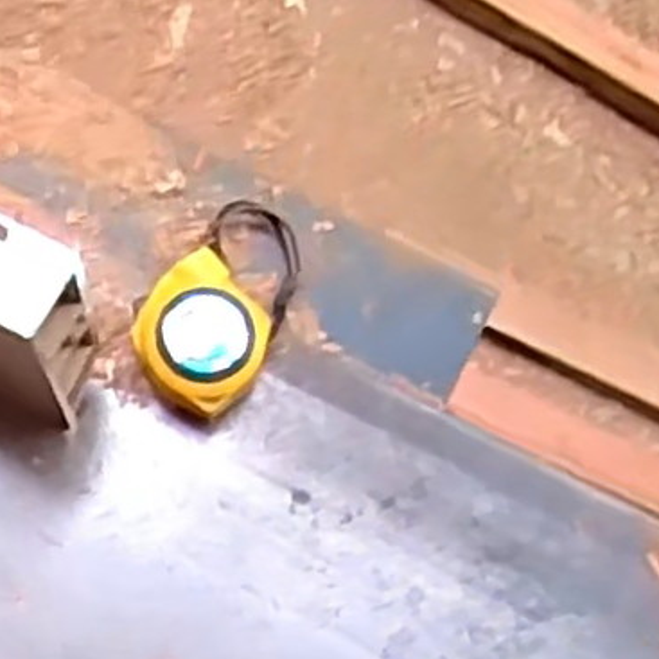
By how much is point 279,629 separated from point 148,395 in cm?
11.4

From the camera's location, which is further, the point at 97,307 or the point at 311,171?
the point at 311,171

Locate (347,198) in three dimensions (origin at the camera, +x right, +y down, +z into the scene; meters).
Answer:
(0.019, -0.143, 1.379)

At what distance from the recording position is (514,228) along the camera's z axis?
1.39m

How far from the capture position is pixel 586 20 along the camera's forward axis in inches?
57.41

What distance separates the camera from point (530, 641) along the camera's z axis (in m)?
0.53

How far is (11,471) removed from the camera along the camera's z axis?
53.4cm

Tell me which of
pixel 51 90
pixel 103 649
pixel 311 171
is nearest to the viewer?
pixel 103 649

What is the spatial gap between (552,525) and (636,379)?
84.9 cm

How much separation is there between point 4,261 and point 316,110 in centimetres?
102.6

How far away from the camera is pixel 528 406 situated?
135.9cm

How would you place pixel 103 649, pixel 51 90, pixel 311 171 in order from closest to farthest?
pixel 103 649 → pixel 51 90 → pixel 311 171

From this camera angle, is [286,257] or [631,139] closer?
[286,257]

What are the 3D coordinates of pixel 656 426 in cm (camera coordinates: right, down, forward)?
(33.9, 10.1, 135.4)

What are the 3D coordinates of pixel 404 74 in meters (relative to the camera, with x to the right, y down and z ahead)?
(0.085, -0.291, 1.450)

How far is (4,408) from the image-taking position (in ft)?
1.78

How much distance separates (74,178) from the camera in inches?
22.12

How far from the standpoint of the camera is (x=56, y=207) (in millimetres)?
565

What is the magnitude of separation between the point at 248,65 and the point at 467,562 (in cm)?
96.1

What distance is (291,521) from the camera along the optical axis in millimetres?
538

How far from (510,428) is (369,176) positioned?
12.15 inches

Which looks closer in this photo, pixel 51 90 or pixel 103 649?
pixel 103 649

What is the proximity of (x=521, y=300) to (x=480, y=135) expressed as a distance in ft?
0.62
